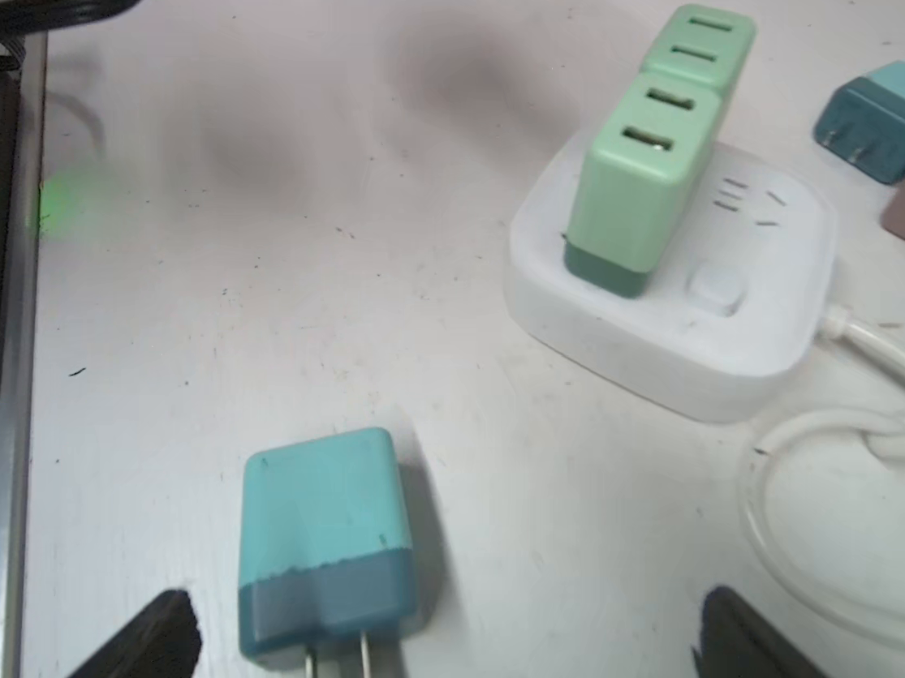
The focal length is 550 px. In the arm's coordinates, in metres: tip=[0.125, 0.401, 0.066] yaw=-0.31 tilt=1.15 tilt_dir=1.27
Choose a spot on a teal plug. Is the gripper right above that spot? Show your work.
Teal plug: at (329, 582)
Where the gripper would land: (447, 666)
Error right in the image ≈ -0.027 m
Error up in the image ≈ 0.012 m
Image right, in the arm's axes = (cos(yaw), sin(yaw)) = (cos(-0.31), sin(-0.31)) = (0.952, -0.305)
Image up, in the arm's axes = (-sin(yaw), cos(yaw)) = (0.305, 0.952)
Move = error right × image right + error up × image up = -0.027 × (0.952, -0.305) + 0.012 × (0.305, 0.952) = (-0.022, 0.020) m
Goal = tip + move = (0.125, 0.401) + (-0.022, 0.020) = (0.103, 0.421) m
Distance to move = √((-0.022)² + 0.020²) = 0.030 m
Lined up (within 0.02 m)? 0.030 ≥ 0.02, so no
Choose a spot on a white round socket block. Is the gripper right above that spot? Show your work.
White round socket block: at (702, 345)
Where the gripper would land: (447, 666)
Error right in the image ≈ 0.074 m
Error up in the image ≈ 0.069 m
Image right, in the arm's axes = (cos(yaw), sin(yaw)) = (cos(-0.31), sin(-0.31)) = (0.952, -0.305)
Image up, in the arm's axes = (-sin(yaw), cos(yaw)) = (0.305, 0.952)
Move = error right × image right + error up × image up = 0.074 × (0.952, -0.305) + 0.069 × (0.305, 0.952) = (0.091, 0.043) m
Goal = tip + move = (0.125, 0.401) + (0.091, 0.043) = (0.216, 0.444) m
Distance to move = √(0.091² + 0.043²) = 0.101 m
Lined up (within 0.02 m)? 0.101 ≥ 0.02, so no
